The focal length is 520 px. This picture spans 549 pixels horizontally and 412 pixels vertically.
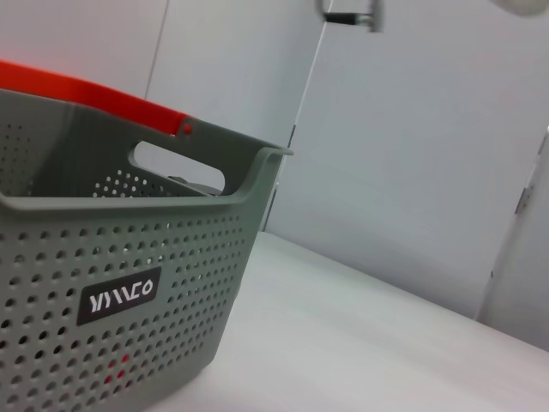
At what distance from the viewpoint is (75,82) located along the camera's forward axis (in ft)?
1.67

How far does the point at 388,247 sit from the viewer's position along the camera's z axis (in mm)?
907

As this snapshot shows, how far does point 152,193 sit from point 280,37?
0.44m

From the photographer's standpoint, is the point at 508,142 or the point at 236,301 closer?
the point at 236,301

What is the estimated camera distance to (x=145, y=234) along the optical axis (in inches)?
11.19

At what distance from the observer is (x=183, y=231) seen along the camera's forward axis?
31.5 cm

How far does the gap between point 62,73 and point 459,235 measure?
0.65m

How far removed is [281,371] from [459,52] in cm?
62.1

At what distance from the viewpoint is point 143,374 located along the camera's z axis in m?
0.33

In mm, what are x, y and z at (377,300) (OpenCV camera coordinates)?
(157, 134, 768)

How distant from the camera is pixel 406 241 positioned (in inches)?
35.26

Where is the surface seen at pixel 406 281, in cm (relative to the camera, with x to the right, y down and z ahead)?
(23.4, 12.4, 89.9)

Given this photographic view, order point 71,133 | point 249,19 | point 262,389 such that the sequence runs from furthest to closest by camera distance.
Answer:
point 249,19, point 71,133, point 262,389

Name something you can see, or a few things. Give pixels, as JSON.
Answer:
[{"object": "orange-red band", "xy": [86, 90]}]

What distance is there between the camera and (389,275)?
908mm

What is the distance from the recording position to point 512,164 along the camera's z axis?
829 millimetres

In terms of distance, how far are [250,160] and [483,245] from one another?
0.55m

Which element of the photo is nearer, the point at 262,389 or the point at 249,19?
the point at 262,389
